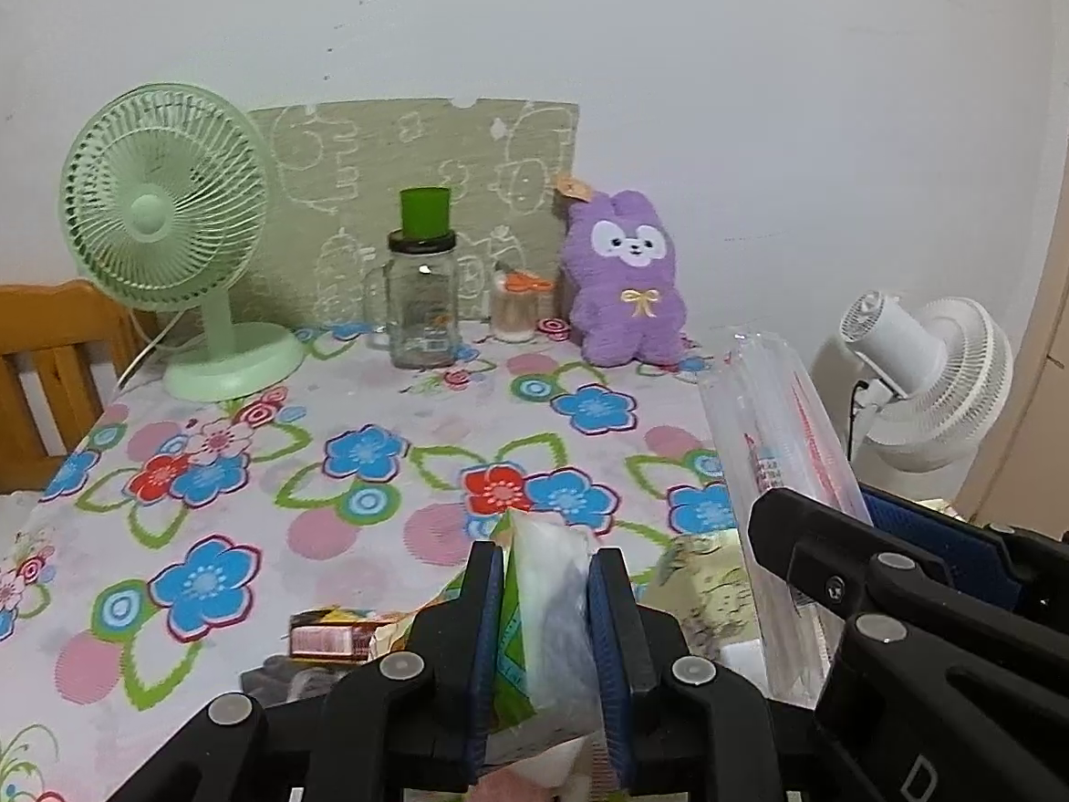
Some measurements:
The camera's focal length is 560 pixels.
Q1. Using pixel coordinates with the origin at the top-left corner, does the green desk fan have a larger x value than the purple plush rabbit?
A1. no

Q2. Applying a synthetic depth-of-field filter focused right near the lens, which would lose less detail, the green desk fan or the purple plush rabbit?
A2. the green desk fan

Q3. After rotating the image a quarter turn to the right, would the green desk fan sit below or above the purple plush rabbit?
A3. above

